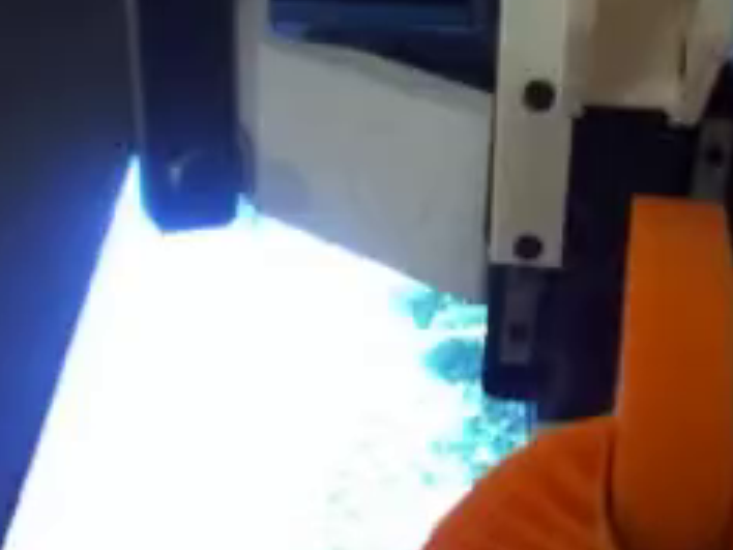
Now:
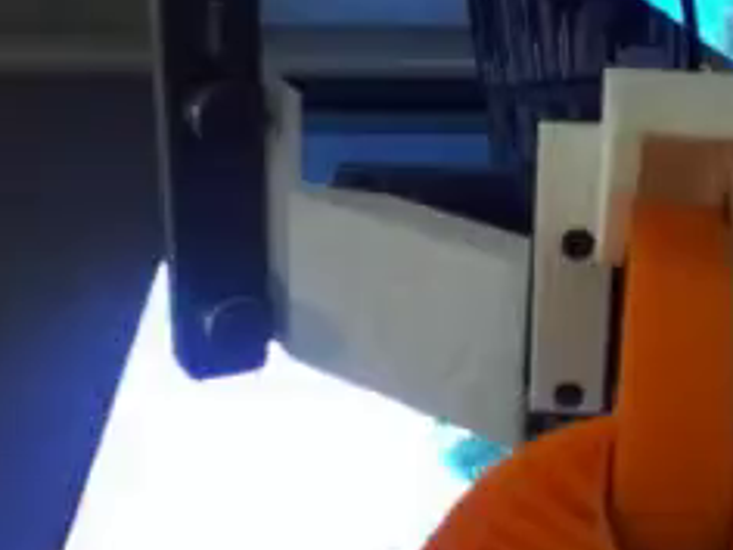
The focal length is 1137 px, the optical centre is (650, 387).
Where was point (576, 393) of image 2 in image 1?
[535, 245]
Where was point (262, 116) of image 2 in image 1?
out of view
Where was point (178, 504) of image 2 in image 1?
[155, 392]
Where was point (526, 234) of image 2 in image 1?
[490, 88]
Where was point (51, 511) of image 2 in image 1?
[27, 395]
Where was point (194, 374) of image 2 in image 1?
[165, 229]
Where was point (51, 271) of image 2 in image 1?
[23, 153]
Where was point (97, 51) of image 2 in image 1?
out of view
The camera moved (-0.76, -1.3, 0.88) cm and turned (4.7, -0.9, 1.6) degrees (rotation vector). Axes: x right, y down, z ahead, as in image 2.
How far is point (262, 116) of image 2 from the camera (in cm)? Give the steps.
Match in image 1: out of view, so can't triangulate
Depth by eye: about 32.8 cm
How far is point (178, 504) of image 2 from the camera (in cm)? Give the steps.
Match in image 1: (155, 392)
Lens distortion: small
Corrected for the turn = (155, 392) rotated by (-4.7, 0.9, -1.6) degrees = (176, 499)
Shift in y = 499 - 504 = -5 px, too small to triangulate
Depth by eye: about 288.8 cm
